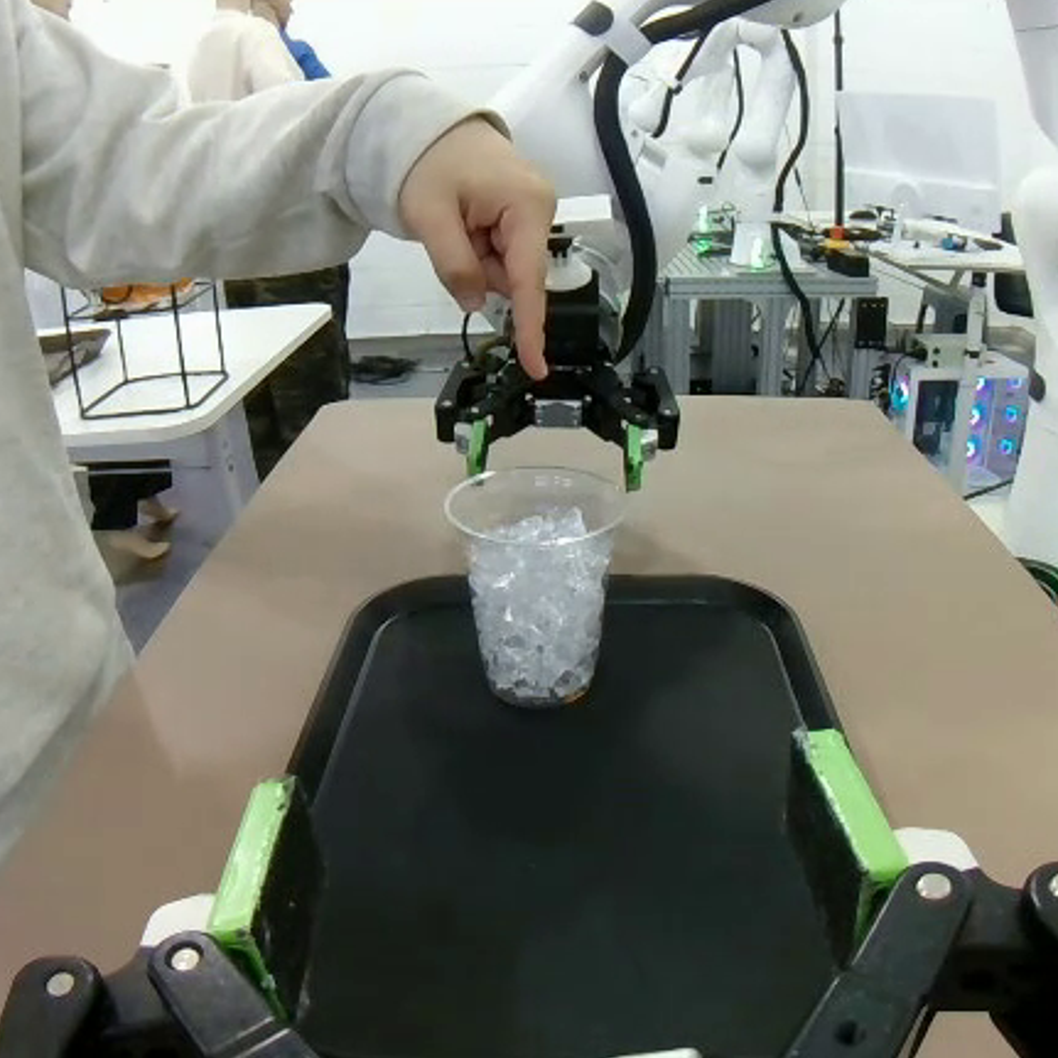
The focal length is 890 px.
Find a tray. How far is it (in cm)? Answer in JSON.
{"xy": [565, 884], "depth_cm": 35.0}
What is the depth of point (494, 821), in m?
0.386
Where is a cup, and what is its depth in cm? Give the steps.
Pixel: (538, 632)
Endpoints: (535, 470), (535, 705)
Size in pixels = 705 - 470 = 235 px
Real size ≈ 12.5 cm
Distance = focal length * real size / size in pixels = 890 * 12.5 / 235 = 47.3 cm
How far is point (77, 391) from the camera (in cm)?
97.3
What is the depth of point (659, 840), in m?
0.370
